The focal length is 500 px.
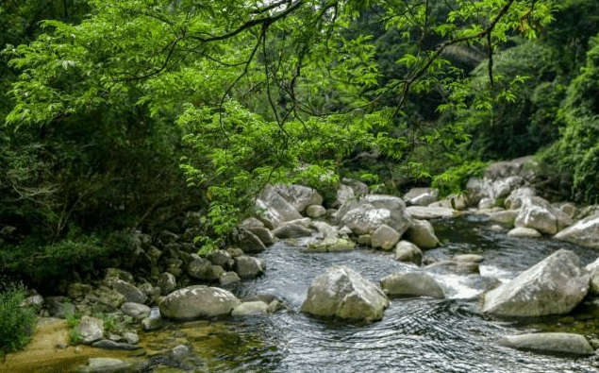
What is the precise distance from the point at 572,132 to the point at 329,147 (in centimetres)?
1710

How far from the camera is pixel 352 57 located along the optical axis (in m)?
3.96

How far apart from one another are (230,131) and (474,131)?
24386mm

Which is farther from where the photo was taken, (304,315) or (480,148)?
(480,148)

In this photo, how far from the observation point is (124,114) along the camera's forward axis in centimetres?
996

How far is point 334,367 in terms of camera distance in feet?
21.9

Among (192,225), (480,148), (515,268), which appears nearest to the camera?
(515,268)

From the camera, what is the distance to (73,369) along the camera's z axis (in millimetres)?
6621

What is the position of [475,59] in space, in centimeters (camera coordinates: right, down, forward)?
(1113, -798, 3147)

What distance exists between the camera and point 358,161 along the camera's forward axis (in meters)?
29.0

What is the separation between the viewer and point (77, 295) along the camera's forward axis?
9.31 m

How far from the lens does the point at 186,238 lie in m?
13.6

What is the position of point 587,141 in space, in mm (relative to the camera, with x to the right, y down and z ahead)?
(10271, -1616, 17797)

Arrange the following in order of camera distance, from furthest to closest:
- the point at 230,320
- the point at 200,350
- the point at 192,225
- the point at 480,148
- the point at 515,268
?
the point at 480,148
the point at 192,225
the point at 515,268
the point at 230,320
the point at 200,350

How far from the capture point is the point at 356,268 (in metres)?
12.1

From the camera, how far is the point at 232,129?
516 cm

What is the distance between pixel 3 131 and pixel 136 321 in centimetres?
376

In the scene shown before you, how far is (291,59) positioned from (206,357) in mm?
4643

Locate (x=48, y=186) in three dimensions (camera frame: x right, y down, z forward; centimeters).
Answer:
(-408, 0, 811)

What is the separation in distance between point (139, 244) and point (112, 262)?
2.41 feet

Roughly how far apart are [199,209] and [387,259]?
5.05 meters

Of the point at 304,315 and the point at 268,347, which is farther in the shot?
the point at 304,315
